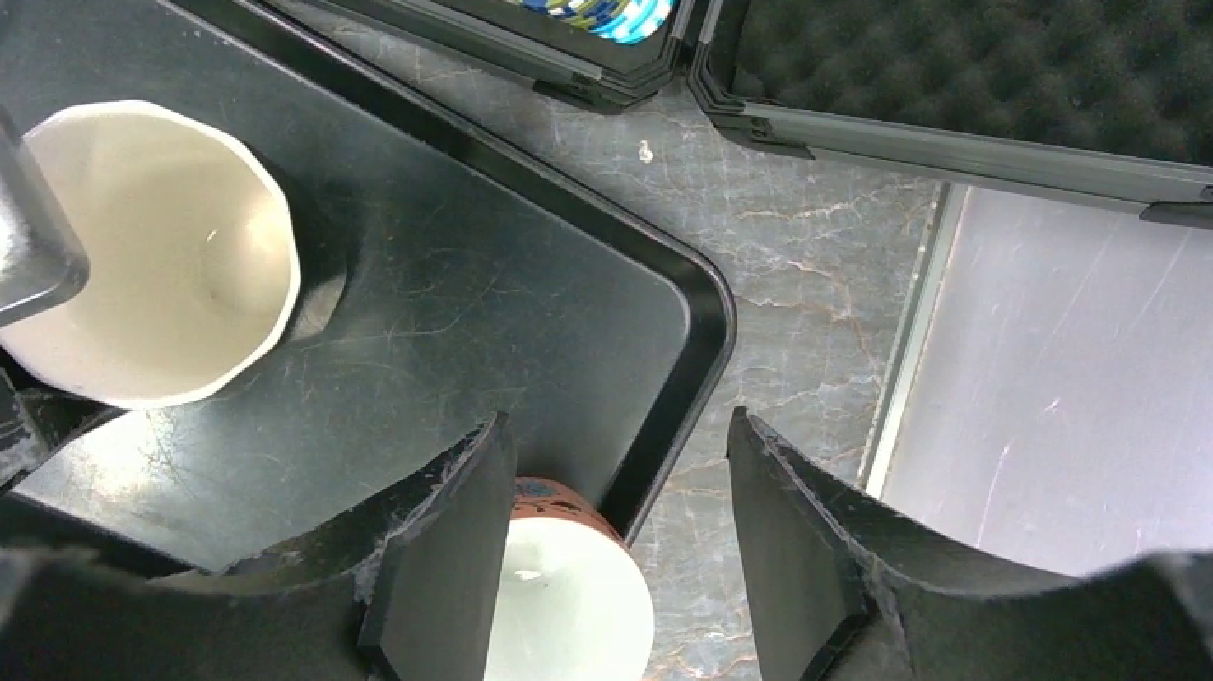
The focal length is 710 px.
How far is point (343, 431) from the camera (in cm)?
31.6
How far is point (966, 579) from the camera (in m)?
0.064
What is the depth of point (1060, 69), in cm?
23.5
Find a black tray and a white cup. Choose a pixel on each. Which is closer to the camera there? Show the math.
Black tray: at (499, 298), depth ≈ 32.3 cm
White cup: at (173, 203), depth ≈ 23.8 cm
Compare the depths: 23.8 < 32.3
Answer: white cup
